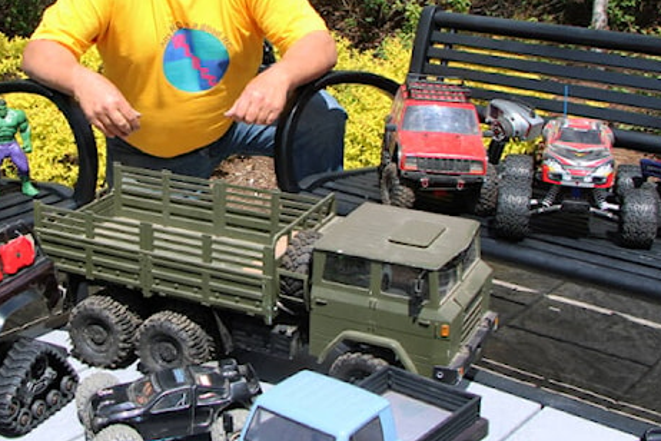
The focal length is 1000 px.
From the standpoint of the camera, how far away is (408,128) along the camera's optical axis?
14.5 feet

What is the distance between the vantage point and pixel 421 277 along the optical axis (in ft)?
10.3

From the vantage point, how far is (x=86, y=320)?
3.49 meters

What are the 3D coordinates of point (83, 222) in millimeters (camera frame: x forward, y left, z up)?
(3505, 876, -11)

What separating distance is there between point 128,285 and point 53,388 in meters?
0.44

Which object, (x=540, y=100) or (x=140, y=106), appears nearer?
(x=140, y=106)

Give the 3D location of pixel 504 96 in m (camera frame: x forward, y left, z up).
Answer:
(5.71, -0.96, 0.69)

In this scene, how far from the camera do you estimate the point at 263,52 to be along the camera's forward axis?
4.53 meters

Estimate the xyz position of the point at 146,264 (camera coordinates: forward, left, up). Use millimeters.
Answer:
(3406, 628, -151)

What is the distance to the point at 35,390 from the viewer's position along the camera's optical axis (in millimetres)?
3150

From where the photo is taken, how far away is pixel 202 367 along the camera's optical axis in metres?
3.19

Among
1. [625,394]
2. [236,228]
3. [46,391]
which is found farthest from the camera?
[625,394]

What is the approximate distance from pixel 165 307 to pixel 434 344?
957 millimetres

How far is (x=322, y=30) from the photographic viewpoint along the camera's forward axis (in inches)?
159

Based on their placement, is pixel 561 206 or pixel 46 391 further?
pixel 561 206

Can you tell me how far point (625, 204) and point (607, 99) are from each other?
3.63ft

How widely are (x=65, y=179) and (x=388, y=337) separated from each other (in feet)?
11.9

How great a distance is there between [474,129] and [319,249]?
148 centimetres

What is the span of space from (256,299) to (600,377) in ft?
8.25

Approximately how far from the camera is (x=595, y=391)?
5137 mm

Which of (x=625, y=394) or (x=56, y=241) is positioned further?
(x=625, y=394)

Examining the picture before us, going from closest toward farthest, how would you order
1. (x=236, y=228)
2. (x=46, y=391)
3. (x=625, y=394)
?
(x=46, y=391) < (x=236, y=228) < (x=625, y=394)

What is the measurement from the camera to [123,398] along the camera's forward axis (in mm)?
3016
